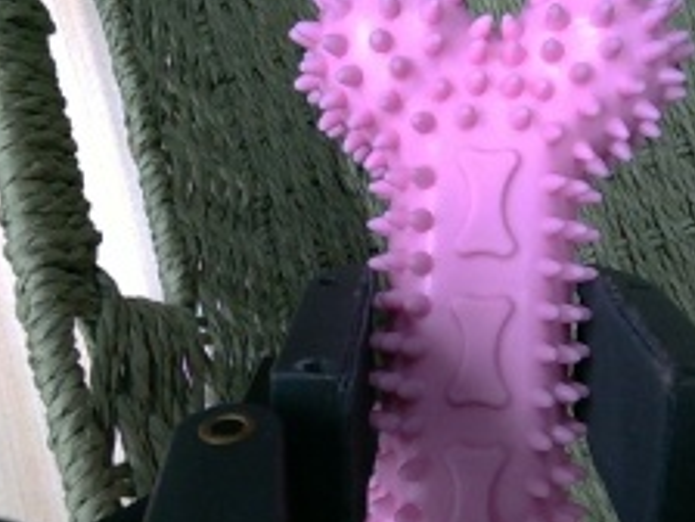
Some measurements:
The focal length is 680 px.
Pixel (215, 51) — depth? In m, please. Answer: 0.234
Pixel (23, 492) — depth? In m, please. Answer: 0.245
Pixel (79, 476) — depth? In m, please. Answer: 0.102
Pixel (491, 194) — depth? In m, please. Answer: 0.077
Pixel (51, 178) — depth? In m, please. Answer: 0.116
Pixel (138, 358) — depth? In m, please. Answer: 0.121
